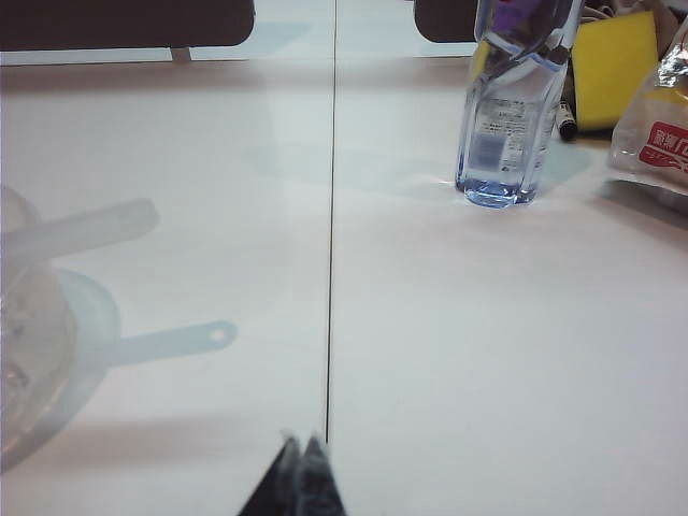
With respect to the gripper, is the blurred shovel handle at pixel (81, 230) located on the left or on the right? left
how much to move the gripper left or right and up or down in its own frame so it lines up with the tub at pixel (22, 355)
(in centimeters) left by 16.3cm / down by 9.4cm
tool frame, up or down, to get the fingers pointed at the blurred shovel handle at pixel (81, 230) down
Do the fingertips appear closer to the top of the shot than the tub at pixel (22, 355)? no
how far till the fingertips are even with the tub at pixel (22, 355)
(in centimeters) 12.3cm
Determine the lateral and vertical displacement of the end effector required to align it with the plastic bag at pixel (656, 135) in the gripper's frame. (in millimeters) right by 216mm / down by 25mm
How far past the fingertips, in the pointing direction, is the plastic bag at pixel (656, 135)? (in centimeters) 27.8cm
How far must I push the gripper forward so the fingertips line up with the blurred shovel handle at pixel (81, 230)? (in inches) 9.5in
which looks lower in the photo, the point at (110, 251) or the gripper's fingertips the gripper's fingertips
